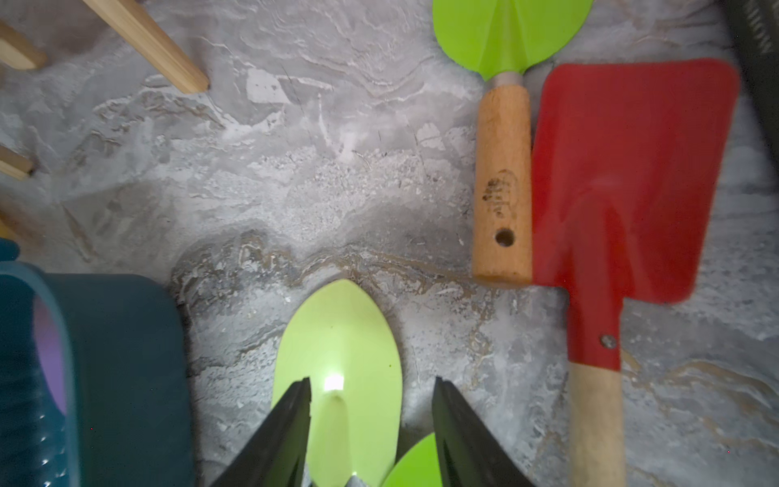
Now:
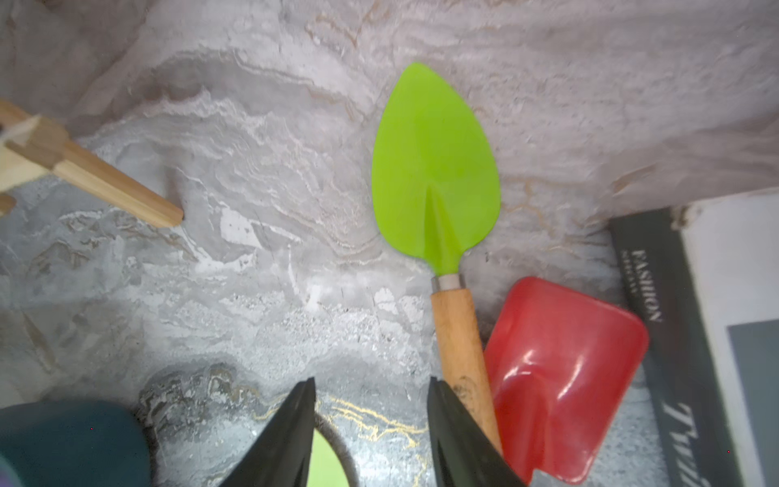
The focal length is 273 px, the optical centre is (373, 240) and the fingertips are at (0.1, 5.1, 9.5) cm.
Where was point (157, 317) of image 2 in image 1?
[186, 192]
